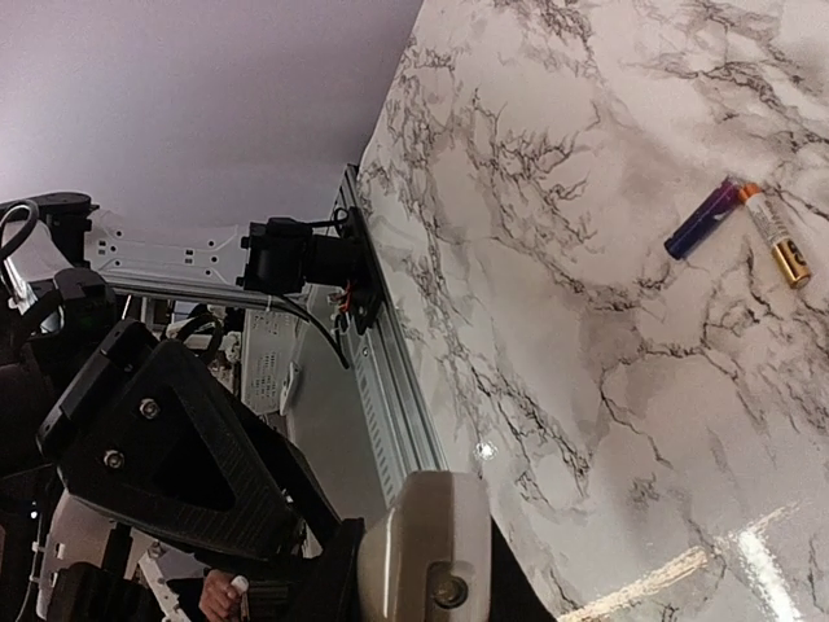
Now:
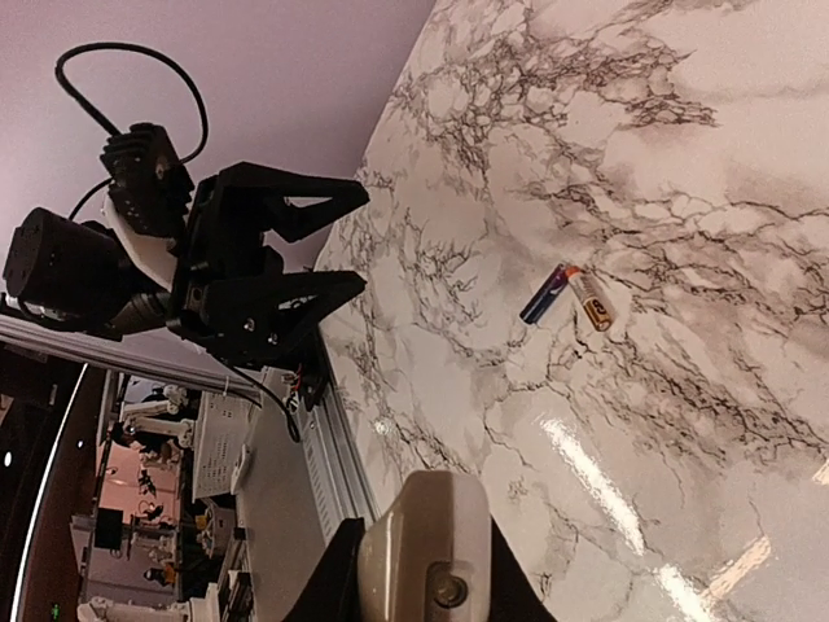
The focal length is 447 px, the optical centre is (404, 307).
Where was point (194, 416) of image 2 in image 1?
[240, 330]
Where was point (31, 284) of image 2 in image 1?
moved
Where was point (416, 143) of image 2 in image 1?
[479, 10]
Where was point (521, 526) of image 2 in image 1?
[645, 539]
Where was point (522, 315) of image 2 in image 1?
[667, 245]
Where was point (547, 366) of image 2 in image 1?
[703, 325]
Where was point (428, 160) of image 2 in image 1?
[498, 29]
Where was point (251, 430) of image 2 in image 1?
[299, 347]
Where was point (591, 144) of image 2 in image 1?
[756, 8]
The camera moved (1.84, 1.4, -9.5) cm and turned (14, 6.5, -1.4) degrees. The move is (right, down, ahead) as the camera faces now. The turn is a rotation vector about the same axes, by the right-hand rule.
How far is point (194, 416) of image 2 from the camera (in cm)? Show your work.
Match in image 1: (240, 330)
Lens distortion: too large to triangulate
Depth by eye ≈ 135.0 cm
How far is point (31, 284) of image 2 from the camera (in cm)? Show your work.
Match in image 1: it moved, so can't triangulate
Depth by eye ≈ 18.7 cm
